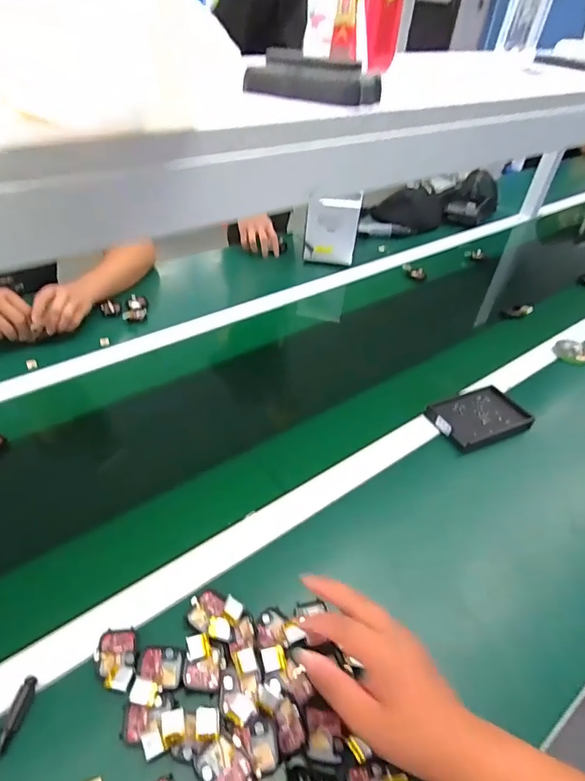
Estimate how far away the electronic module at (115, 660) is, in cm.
42.3
